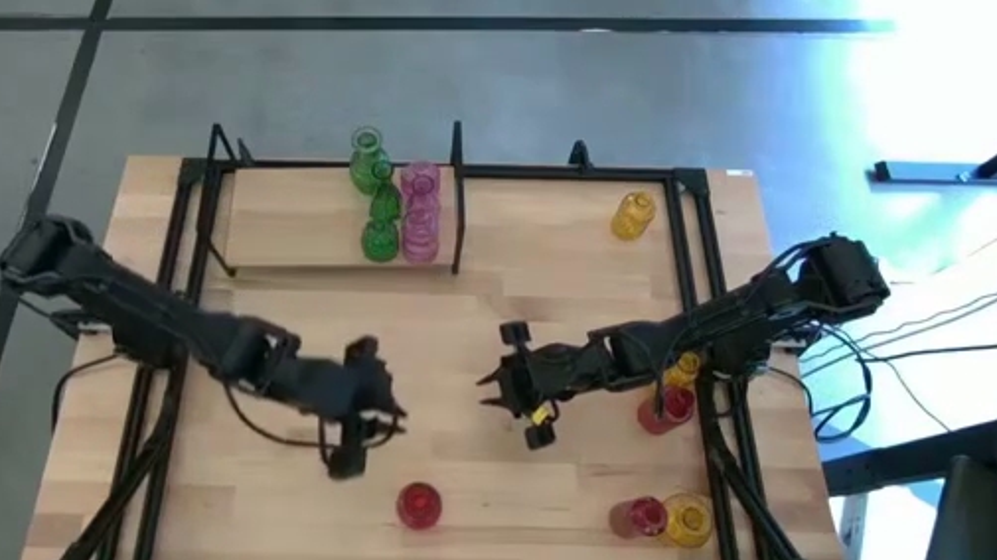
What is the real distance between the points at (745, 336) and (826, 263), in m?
0.21
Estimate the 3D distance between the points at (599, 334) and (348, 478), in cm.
36.5
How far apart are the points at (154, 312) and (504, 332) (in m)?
0.47
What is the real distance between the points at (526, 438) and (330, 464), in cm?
28.3
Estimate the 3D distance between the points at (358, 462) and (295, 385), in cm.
14.0
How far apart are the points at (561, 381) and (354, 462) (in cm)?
26.6
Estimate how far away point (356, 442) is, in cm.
74.5
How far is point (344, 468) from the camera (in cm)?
72.9
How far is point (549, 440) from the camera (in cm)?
88.7
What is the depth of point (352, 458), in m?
0.73
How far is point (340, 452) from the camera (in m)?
0.75
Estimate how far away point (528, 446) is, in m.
0.88
